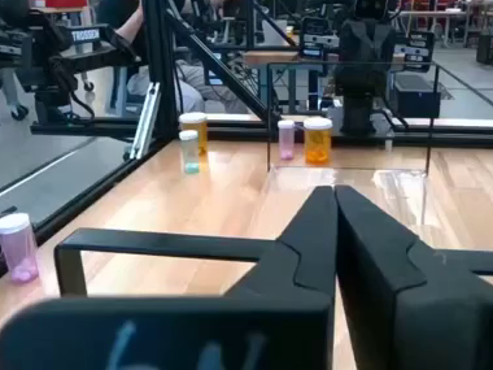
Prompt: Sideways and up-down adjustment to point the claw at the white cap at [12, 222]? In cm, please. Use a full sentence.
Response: To point right at the white cap at [12, 222], I need to shift 27.9 cm to the left and 15.7 cm down.

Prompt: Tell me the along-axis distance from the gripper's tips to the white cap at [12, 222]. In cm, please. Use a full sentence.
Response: The along-axis distance from the fingertips to the white cap at [12, 222] works out to 23.7 cm.

